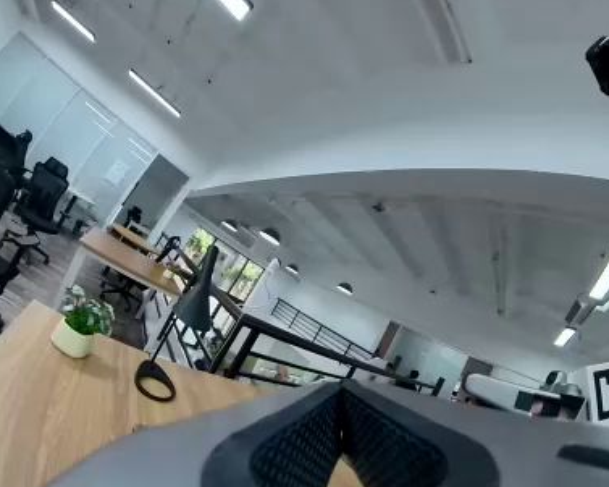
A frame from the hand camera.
### Compare the point at (262, 175) with the point at (369, 292): which one is closer to the camera?
The point at (262, 175).

### What distance is there between the point at (369, 292) and the point at (123, 322)? Round it.
Approximately 19 feet.

### If you stretched a string from the point at (485, 272) straight to the point at (262, 175), how long would it be? Round it.
Approximately 13 feet.

### How far back from the lens is the point at (346, 46)? Round it.
Approximately 7 feet.

### Report the depth value at the point at (511, 282). Round it.
Approximately 11 feet.

### Which is nearer to us in this shot, the point at (485, 272) or the point at (123, 322)?
The point at (123, 322).

### camera to the point at (454, 308) distance pls
Round it.
Approximately 17 feet.

